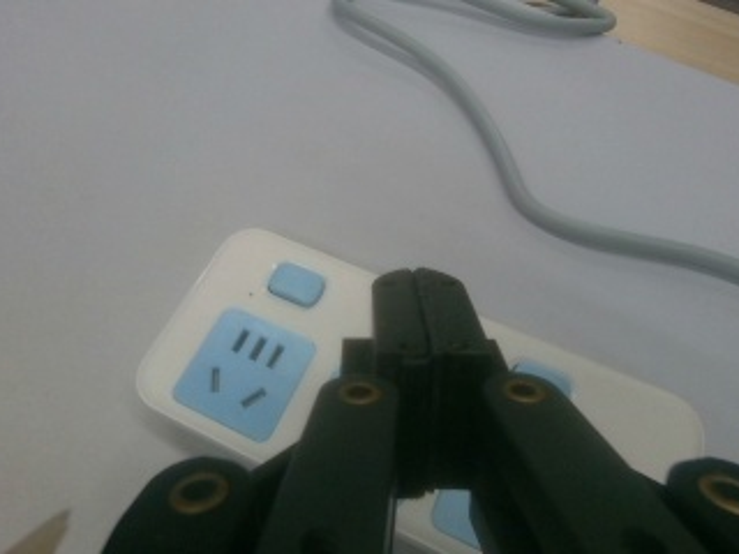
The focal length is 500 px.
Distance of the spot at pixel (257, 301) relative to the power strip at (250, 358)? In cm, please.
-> 2.0cm.
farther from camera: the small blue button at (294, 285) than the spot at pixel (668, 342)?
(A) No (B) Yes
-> A
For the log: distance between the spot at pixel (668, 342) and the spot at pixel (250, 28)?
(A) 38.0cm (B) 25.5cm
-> B
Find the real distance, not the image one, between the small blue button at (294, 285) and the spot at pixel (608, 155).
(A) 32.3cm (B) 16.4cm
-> B
